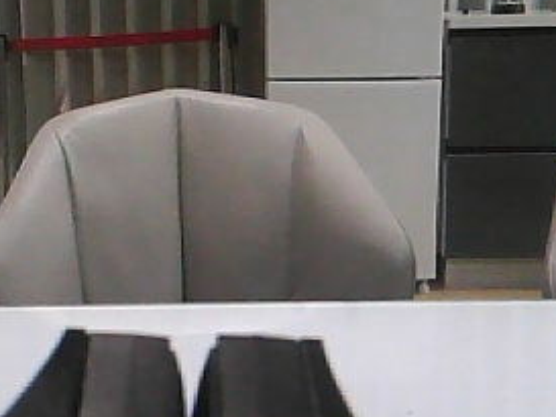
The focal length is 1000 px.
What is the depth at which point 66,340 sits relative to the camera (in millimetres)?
110

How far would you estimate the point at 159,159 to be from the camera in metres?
1.208

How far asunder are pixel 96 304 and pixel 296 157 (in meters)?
0.294

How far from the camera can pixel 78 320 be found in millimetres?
880

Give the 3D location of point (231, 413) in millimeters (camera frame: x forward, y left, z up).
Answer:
(98, 5, -20)

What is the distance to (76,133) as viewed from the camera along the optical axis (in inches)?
46.17

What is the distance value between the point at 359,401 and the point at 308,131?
0.556 m

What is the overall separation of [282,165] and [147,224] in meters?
0.176

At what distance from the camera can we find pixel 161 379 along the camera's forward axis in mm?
105

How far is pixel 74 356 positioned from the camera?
0.350 feet

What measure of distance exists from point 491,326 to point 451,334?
1.62 inches

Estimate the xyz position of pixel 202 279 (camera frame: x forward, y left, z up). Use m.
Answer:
(1.208, 0.091, -0.086)

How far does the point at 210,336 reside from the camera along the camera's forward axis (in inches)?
33.03

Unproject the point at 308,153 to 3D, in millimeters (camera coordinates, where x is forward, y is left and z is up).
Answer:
(1197, -36, 66)

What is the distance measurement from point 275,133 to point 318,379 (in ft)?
3.640

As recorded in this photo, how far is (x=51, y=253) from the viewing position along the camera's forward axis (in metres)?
1.108

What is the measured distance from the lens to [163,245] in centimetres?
120.0
